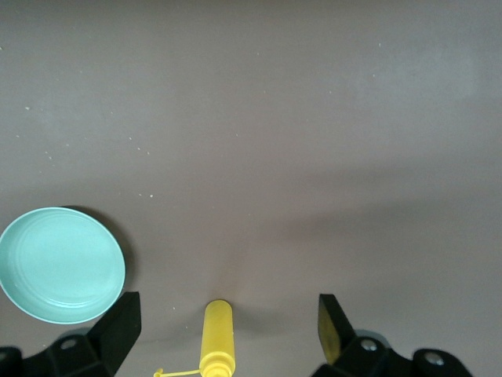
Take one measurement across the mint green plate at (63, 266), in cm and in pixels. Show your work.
Physical size ~ 19.4 cm
Edges: (62, 208), (62, 323)
Size in pixels = 323 - 208 = 115 px
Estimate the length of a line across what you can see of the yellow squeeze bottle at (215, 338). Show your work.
Physical size ~ 4.4 cm
Edges: (202, 338), (233, 338)
Size in pixels = 233 - 202 = 31 px
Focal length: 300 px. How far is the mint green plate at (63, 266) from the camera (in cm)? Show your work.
Distance = focal length * physical size / size in pixels = 300 * 19.4 / 115 = 50.6 cm
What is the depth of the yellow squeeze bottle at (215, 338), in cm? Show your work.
Distance = focal length * physical size / size in pixels = 300 * 4.4 / 31 = 42.6 cm
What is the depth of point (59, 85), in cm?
45.3
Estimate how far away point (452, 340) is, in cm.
56.9
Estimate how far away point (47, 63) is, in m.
0.45
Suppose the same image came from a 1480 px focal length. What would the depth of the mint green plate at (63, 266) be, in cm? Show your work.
Distance = focal length * physical size / size in pixels = 1480 * 19.4 / 115 = 249.7 cm
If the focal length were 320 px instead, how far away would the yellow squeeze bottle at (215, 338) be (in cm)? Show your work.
Distance = focal length * physical size / size in pixels = 320 * 4.4 / 31 = 45.4 cm
